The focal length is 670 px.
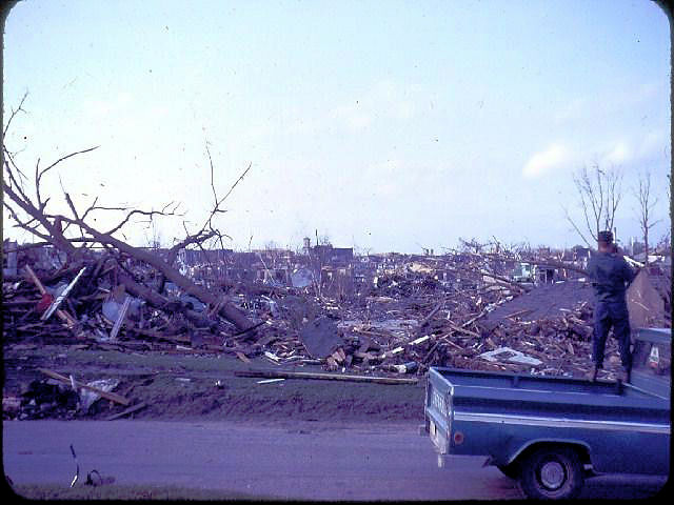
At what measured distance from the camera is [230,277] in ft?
85.6

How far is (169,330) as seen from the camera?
15195 mm

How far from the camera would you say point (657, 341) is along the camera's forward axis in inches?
264

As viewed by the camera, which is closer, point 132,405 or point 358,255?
point 132,405

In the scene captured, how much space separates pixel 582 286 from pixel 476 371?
1428 cm

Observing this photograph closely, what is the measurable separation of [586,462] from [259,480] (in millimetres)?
3150

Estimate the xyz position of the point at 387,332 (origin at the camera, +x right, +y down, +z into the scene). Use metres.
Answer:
(1.21, 1.95, 16.14)

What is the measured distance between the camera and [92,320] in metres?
15.4

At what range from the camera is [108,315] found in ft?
50.9

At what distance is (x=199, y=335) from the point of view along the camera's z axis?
50.1 feet

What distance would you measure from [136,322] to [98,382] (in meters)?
4.96

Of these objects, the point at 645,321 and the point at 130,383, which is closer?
the point at 130,383

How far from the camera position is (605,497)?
20.8 feet

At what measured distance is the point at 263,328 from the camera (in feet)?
54.4

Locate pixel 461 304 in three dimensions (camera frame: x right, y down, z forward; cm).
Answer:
(400, 167, 2133)

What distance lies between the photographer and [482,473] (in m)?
7.12

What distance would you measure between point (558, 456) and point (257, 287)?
53.5ft

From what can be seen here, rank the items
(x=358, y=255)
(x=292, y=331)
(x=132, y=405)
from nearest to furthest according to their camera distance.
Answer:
1. (x=132, y=405)
2. (x=292, y=331)
3. (x=358, y=255)

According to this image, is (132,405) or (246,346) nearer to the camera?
(132,405)

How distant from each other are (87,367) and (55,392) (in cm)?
158

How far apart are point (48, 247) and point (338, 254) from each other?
32.2m

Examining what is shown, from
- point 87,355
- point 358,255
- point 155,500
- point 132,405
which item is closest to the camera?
point 155,500

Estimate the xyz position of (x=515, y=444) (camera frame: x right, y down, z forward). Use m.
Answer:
(1.56, 1.68, 5.82)
